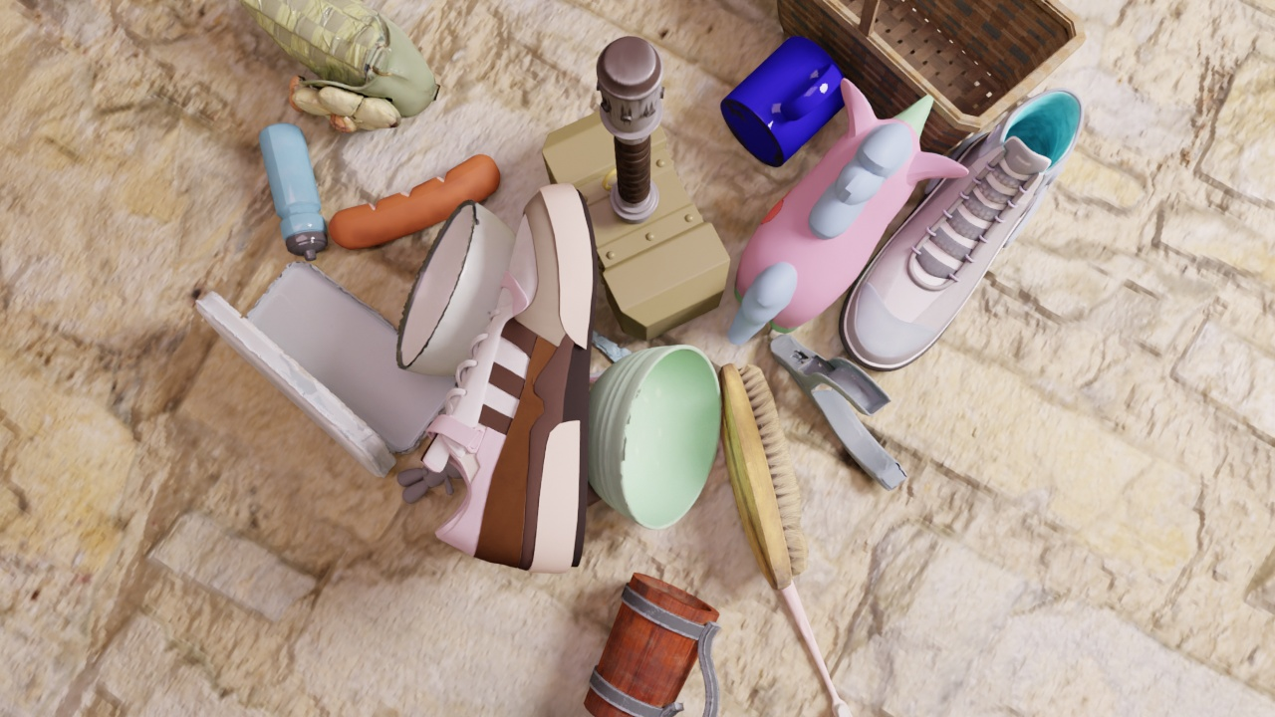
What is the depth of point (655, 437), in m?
0.714
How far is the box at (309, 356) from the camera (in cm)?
78.4
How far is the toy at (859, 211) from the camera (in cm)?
75.1
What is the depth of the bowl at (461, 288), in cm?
77.7
